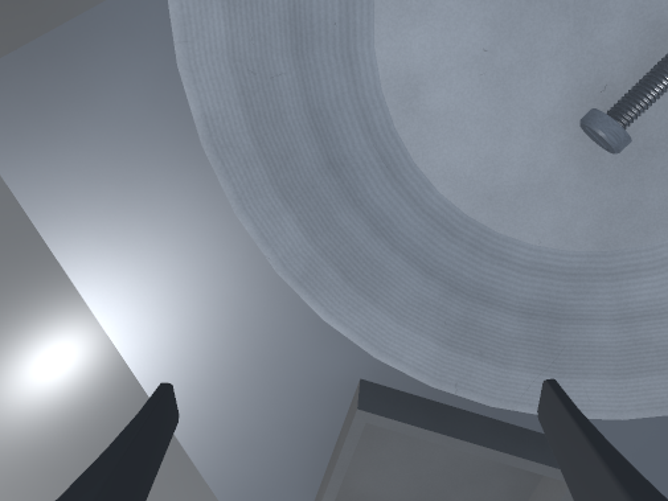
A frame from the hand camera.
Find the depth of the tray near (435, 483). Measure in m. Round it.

Its depth is about 0.20 m.

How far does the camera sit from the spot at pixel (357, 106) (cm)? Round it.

About 14 cm.

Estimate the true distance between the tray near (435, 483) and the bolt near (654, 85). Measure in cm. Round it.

Roughly 17 cm in a straight line.

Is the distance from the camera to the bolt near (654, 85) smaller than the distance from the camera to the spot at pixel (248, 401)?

yes

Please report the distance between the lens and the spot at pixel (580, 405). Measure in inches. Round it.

Close to 6 in.

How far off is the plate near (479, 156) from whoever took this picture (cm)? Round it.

I'd estimate 15 cm.

